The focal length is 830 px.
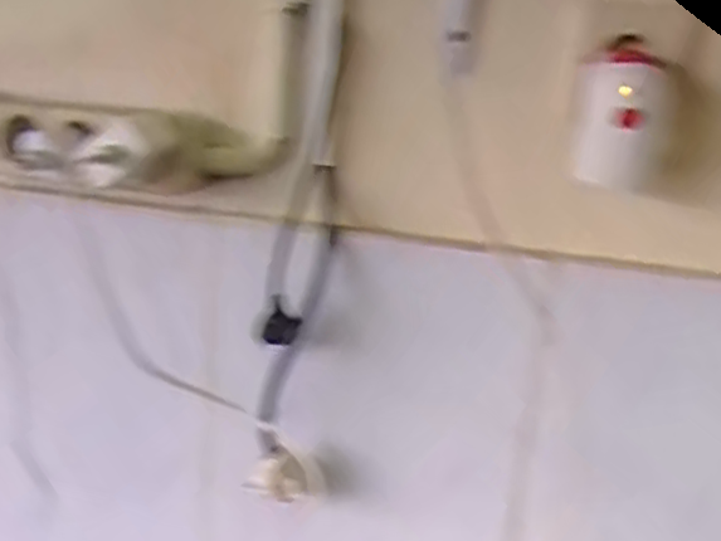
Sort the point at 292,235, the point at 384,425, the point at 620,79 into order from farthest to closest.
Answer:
1. the point at 384,425
2. the point at 292,235
3. the point at 620,79

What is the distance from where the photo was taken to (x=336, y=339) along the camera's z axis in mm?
604

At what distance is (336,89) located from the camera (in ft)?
1.862

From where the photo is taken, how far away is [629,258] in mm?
590

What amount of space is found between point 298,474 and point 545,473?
7.69 inches

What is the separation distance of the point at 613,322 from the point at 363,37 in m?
0.273

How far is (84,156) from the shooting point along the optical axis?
52.0cm

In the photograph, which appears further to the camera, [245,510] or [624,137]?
[245,510]

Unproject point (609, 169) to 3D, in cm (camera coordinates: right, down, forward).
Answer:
(15.7, -6.4, 52.4)

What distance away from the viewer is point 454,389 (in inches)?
25.05

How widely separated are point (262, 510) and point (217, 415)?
102 mm

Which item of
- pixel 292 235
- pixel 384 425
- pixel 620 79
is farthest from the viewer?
pixel 384 425

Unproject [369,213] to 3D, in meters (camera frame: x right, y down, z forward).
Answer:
(0.006, -0.041, 0.602)

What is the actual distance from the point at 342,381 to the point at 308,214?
13.3 cm

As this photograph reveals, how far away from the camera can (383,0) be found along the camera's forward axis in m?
0.566

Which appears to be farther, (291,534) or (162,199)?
(291,534)

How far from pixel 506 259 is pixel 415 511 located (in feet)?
0.736

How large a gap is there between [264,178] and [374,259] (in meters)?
0.118

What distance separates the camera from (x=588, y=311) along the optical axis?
0.612 metres

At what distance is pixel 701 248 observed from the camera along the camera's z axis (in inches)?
22.83

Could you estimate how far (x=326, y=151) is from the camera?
0.580m

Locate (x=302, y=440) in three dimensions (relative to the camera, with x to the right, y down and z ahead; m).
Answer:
(-0.044, 0.131, 0.636)

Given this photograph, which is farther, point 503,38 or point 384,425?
point 384,425
